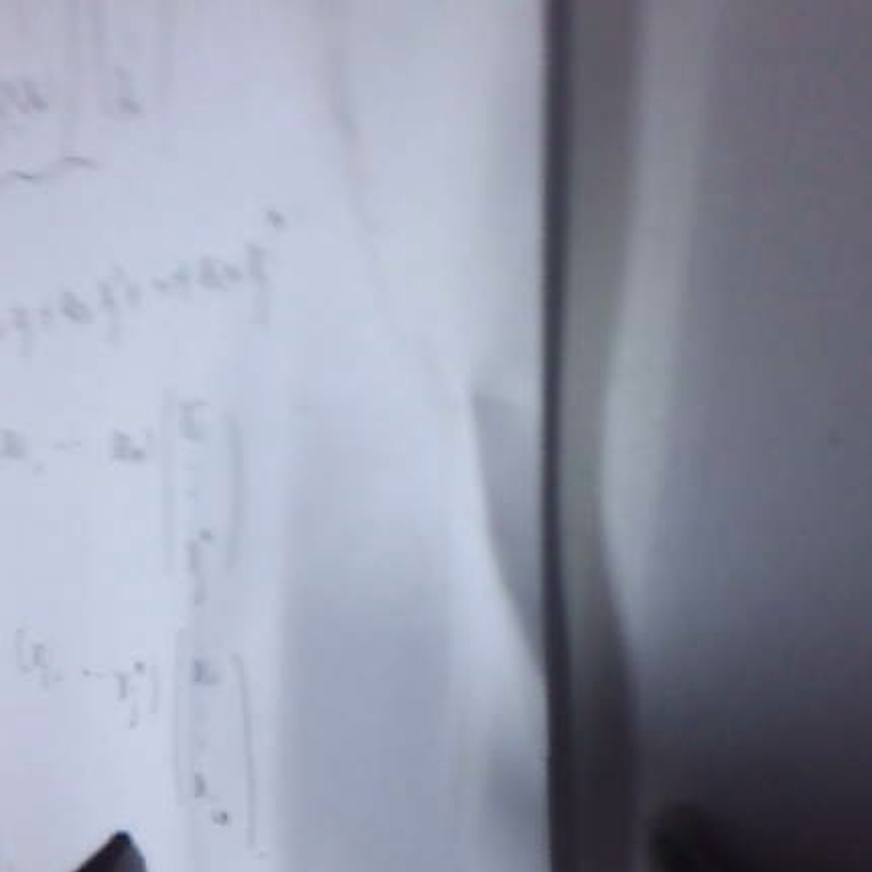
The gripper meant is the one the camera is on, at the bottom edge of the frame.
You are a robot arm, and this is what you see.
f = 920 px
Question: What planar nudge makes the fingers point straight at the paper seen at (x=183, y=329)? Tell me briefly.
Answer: 4.1cm left and 2.5cm up in the gripper's own frame.

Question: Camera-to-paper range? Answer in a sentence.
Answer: I'd say 14.9cm.

